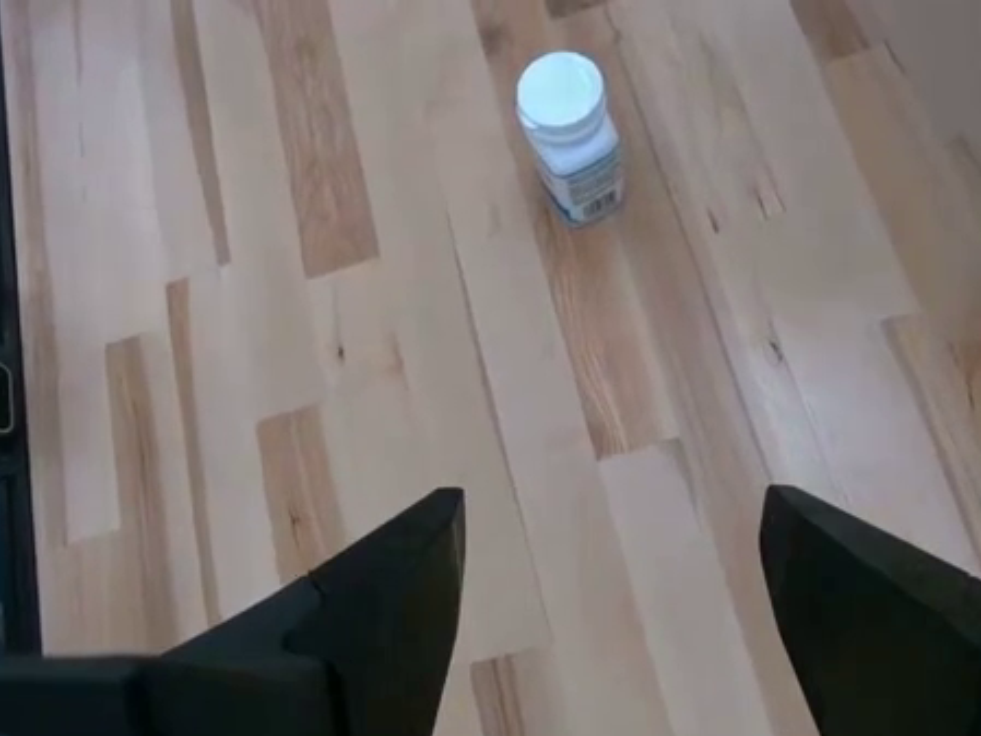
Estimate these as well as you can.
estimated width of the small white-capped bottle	3.8 cm
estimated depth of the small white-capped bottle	31.7 cm
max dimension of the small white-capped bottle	8.8 cm
